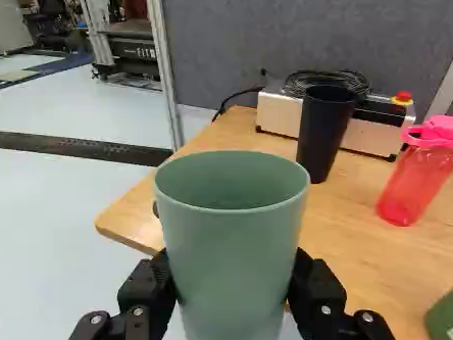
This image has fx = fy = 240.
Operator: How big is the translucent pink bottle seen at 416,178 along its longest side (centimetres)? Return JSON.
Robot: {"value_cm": 17.7}
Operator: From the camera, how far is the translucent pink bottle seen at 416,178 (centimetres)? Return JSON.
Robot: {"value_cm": 35.4}
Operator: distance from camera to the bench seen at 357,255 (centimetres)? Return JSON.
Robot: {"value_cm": 36.5}
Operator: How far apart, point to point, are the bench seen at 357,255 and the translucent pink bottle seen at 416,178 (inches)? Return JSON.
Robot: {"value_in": 5.6}
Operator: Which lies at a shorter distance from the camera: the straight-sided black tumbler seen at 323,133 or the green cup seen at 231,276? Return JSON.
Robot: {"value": "green cup"}
